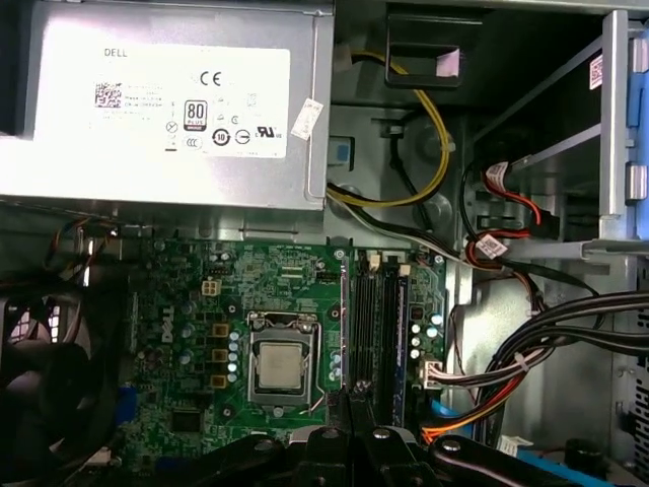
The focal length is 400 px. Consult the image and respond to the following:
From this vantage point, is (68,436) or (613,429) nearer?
(68,436)

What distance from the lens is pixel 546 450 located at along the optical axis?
1.016 feet

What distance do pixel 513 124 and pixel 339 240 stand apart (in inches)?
5.50

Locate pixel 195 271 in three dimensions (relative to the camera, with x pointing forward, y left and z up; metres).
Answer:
(0.295, 0.094, -0.016)

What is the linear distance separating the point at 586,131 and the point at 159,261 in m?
0.271

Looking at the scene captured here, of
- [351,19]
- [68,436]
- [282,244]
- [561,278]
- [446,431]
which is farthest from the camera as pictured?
[282,244]

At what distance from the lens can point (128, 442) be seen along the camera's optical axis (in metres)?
0.290

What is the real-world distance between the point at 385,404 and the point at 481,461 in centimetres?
20.4

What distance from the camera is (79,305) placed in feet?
0.702

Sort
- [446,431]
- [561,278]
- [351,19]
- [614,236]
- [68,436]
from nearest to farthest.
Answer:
[614,236]
[351,19]
[68,436]
[561,278]
[446,431]

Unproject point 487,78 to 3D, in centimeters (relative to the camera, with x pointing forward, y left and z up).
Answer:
(24.5, -10.1, 10.5)

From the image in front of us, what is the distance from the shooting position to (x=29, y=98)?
6.06 inches

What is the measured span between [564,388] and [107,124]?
353mm

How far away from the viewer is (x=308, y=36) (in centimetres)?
15.5

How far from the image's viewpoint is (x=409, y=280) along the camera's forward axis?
11.14 inches

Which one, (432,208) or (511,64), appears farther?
(432,208)

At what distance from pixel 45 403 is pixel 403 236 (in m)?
0.230

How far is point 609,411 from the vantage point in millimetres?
314

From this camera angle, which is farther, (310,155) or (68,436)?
(68,436)

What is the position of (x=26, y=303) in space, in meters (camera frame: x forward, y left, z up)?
(0.163, 0.122, -0.023)

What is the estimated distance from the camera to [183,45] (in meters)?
0.155

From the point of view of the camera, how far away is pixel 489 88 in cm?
26.0

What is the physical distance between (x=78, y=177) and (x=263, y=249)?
15.4 cm
